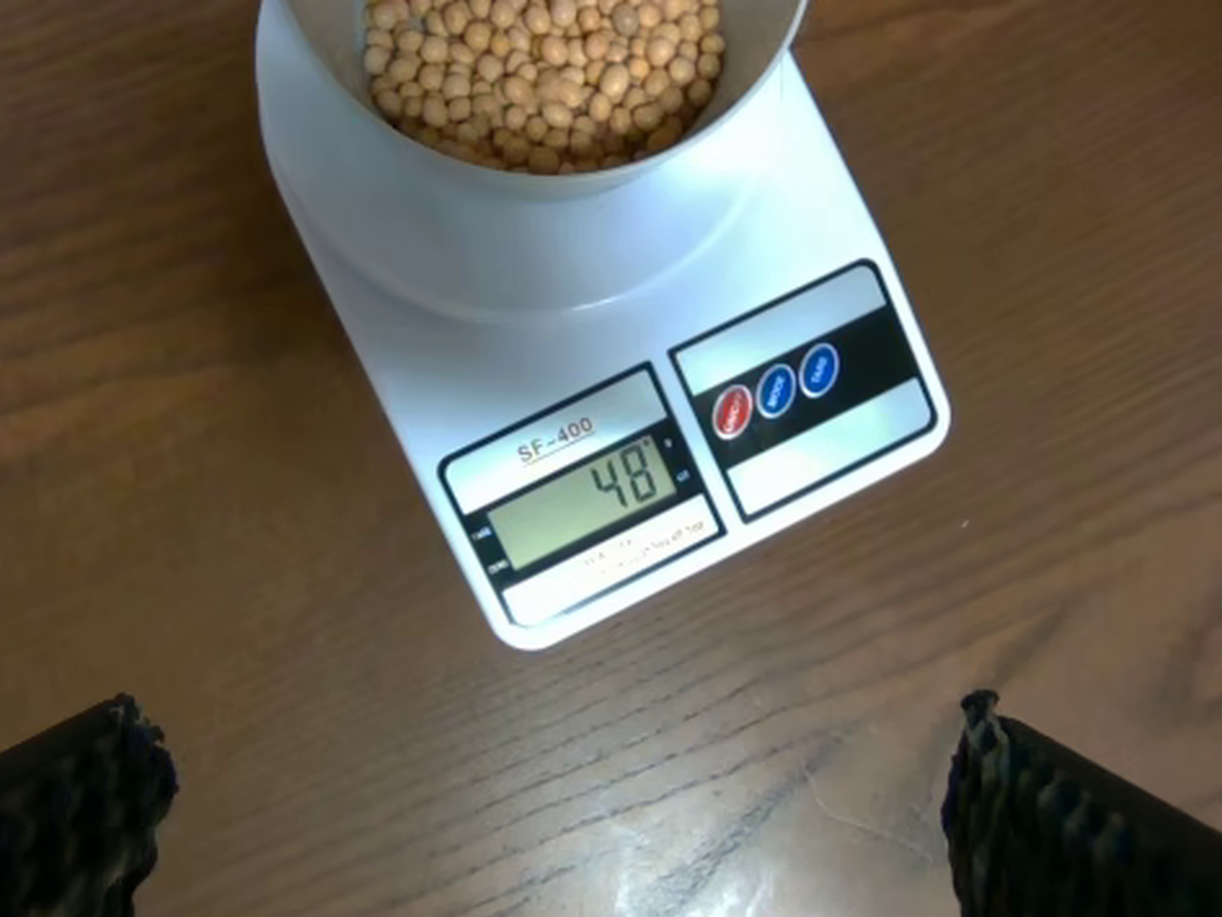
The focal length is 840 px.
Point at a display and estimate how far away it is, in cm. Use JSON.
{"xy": [613, 486], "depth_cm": 24.1}
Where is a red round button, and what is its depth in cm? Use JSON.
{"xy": [732, 409], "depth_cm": 24.3}
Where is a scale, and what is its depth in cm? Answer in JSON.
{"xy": [642, 347], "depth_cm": 23.9}
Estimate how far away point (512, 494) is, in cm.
23.7
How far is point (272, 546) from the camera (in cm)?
25.1
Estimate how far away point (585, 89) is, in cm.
21.0
